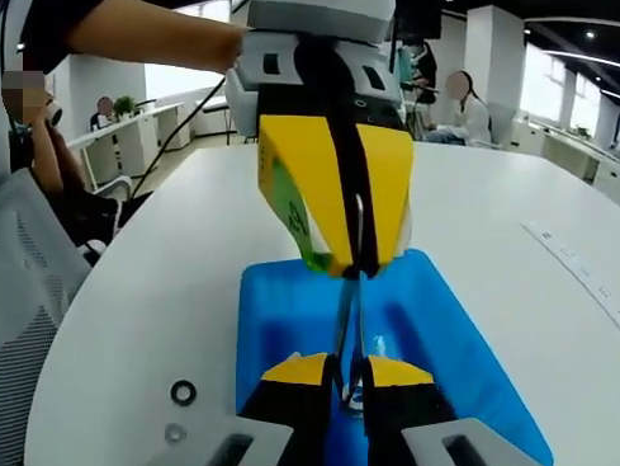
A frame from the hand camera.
camera depth of pixel <511, 205>	35.0 centimeters
farther from lens, pixel <277, 273> or pixel <254, 62>	pixel <277, 273>
pixel <275, 325> camera depth	18.0 centimeters
pixel <498, 163> distance to camera	55.7 centimeters
lens-to-pixel <457, 85> distance	170.6 centimeters
direct distance pixel <511, 205>–pixel <441, 370>	35.6 centimeters
depth of pixel <441, 370>	13.6 centimeters
